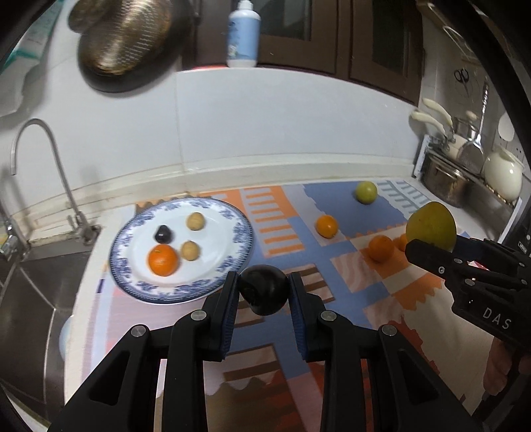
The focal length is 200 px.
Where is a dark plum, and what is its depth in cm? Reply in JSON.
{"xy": [264, 289], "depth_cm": 10.0}
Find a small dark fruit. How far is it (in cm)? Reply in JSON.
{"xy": [163, 233], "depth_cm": 26.6}
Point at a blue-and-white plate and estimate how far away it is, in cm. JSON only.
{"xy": [232, 246], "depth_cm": 27.0}
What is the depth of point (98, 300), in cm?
18.8
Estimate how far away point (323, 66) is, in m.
0.368
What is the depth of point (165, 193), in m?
0.380
